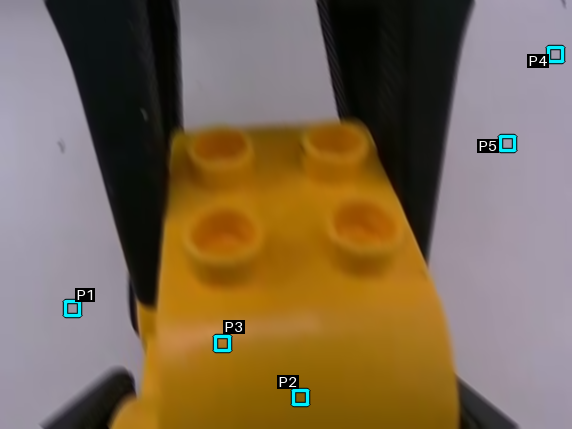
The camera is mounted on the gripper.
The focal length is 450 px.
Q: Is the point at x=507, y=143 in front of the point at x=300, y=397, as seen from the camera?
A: no
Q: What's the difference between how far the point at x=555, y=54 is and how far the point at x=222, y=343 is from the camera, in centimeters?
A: 18cm
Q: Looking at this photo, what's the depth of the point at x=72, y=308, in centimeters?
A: 12cm
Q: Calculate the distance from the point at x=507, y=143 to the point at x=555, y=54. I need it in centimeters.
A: 9cm
